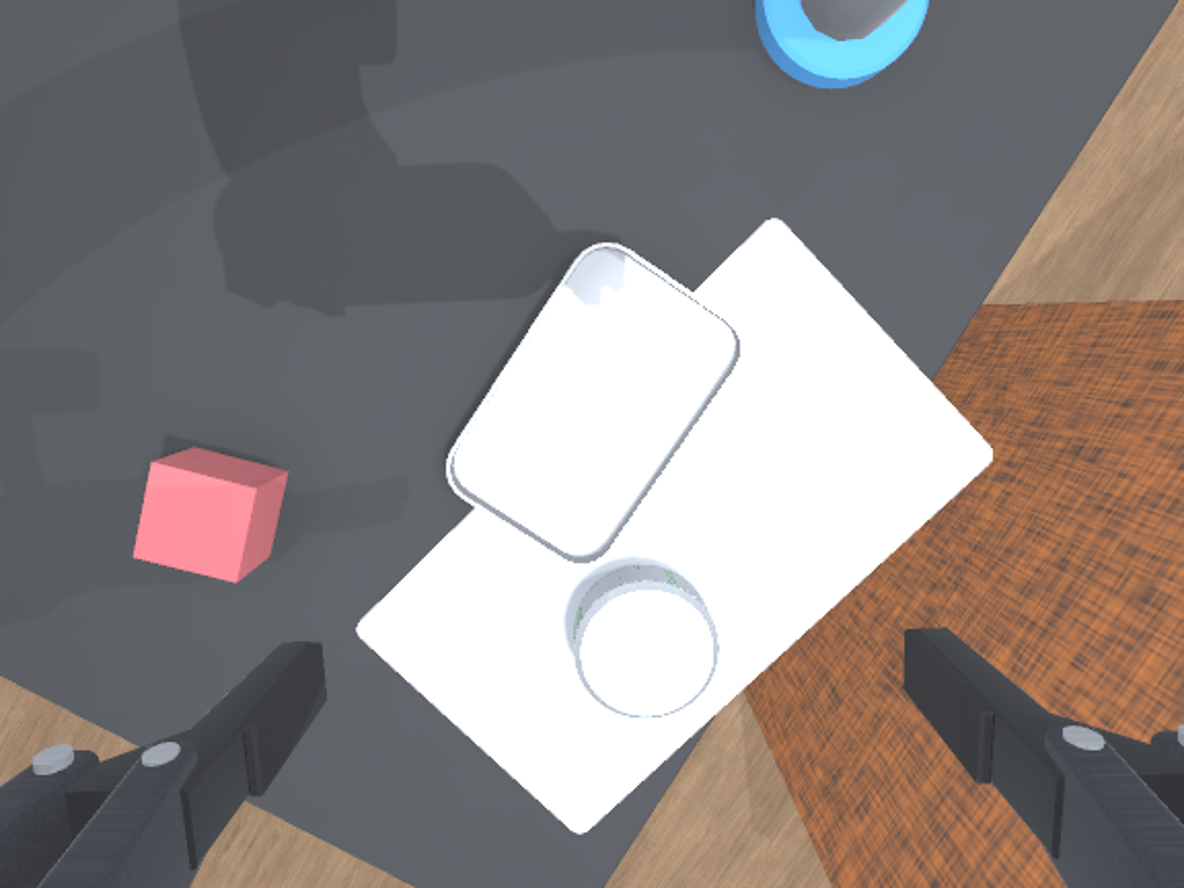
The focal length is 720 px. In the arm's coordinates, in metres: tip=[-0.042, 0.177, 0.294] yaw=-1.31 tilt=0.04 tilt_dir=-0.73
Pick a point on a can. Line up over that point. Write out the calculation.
Can: at (644, 642)
Going straight down, the gripper lands at: (585, 425)
Offset right in the picture: about 0.031 m
Offset up in the picture: about -0.122 m
Picture right, in the arm's axes = (cos(yaw), sin(yaw)) = (cos(-1.31), sin(-1.31)) = (0.258, -0.966)
Picture up, in the arm's axes = (-sin(yaw), cos(yaw)) = (0.966, 0.258)
Move = offset right * picture right + offset up * picture up = 0.031 * (0.258, -0.966) + (-0.122) * (0.966, 0.258) = (-0.110, -0.061) m
New position = tip + move = (-0.042, 0.177) + (-0.110, -0.061) = (-0.152, 0.116) m
Distance to move = sqrt((-0.110)^2 + (-0.061)^2) = 0.126 m
Already lined up (within 0.02 m)? 0.126 >= 0.02, so no
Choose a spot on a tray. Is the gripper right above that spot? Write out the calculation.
Tray: at (595, 405)
Going straight down, the gripper lands at: (585, 425)
Offset right in the picture: about 0.006 m
Offset up in the picture: about 0.012 m
Picture right, in the arm's axes = (cos(yaw), sin(yaw)) = (cos(-1.31), sin(-1.31)) = (0.258, -0.966)
Picture up, in the arm's axes = (-sin(yaw), cos(yaw)) = (0.966, 0.258)
Move = offset right * picture right + offset up * picture up = 0.006 * (0.258, -0.966) + 0.012 * (0.966, 0.258) = (0.013, -0.003) m
New position = tip + move = (-0.042, 0.177) + (0.013, -0.003) = (-0.029, 0.174) m
Distance to move = sqrt(0.013^2 + (-0.003)^2) = 0.013 m
Lined up (within 0.02 m)? 0.013 < 0.02, so yes
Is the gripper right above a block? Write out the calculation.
Block: at (210, 512)
Going straight down, the gripper lands at: (585, 425)
Offset right in the picture: about -0.206 m
Offset up in the picture: about -0.034 m
Picture right, in the arm's axes = (cos(yaw), sin(yaw)) = (cos(-1.31), sin(-1.31)) = (0.258, -0.966)
Picture up, in the arm's axes = (-sin(yaw), cos(yaw)) = (0.966, 0.258)
Move = offset right * picture right + offset up * picture up = -0.206 * (0.258, -0.966) + (-0.034) * (0.966, 0.258) = (-0.086, 0.190) m
New position = tip + move = (-0.042, 0.177) + (-0.086, 0.190) = (-0.128, 0.367) m
Distance to move = sqrt((-0.086)^2 + 0.190^2) = 0.209 m
Lined up (within 0.02 m)? 0.209 >= 0.02, so no
